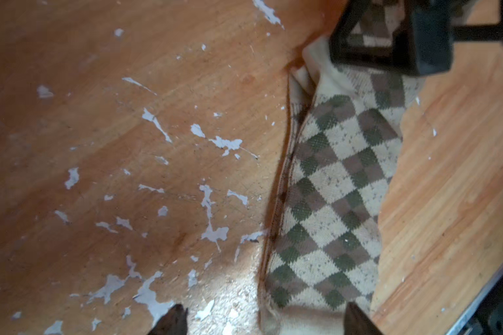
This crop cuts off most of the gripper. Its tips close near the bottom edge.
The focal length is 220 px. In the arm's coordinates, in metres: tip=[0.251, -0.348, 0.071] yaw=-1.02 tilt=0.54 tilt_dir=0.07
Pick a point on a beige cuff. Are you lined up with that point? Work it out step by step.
Beige cuff: at (306, 326)
Where the gripper would land: (237, 271)
Error right in the image ~ 0.040 m
Error up in the image ~ -0.030 m
Image right, in the arm's axes = (cos(yaw), sin(yaw)) = (cos(-1.02), sin(-1.02)) = (0.523, -0.852)
Image up, in the arm's axes = (-sin(yaw), cos(yaw)) = (0.852, 0.523)
Move = error right * image right + error up * image up = 0.040 * (0.523, -0.852) + (-0.030) * (0.852, 0.523) = (-0.005, -0.050) m
Goal = tip + move = (0.251, -0.348) + (-0.005, -0.050) = (0.246, -0.398) m
Length of the move = sqrt((-0.005)**2 + (-0.050)**2) = 0.050 m
Lined up (within 0.02 m)? 0.050 >= 0.02, so no
